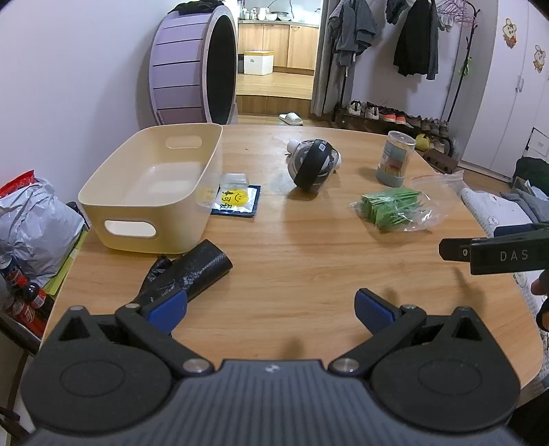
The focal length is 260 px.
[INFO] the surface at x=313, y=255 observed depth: 24.7 cm
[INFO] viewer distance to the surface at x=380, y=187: 34.9 cm
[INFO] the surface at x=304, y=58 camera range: 276.9 cm
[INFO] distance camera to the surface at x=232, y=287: 21.5 cm
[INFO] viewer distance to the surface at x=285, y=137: 45.3 cm
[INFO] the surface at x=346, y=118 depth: 174.3 cm
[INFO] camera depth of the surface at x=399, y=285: 22.1 cm
